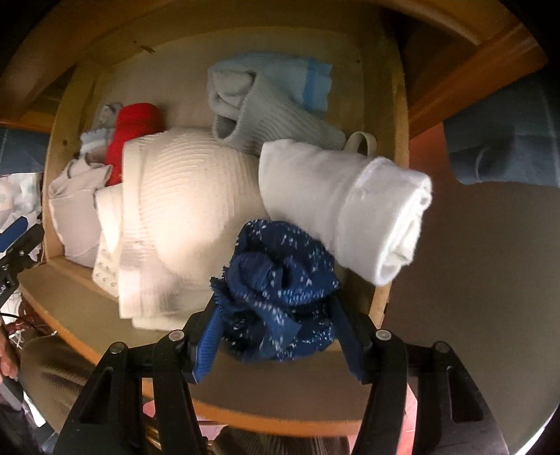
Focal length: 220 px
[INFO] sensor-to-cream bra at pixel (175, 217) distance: 11.6 centimetres
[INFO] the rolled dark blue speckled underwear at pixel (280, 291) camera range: 8.6 centimetres
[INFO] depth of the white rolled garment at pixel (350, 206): 7.7 centimetres
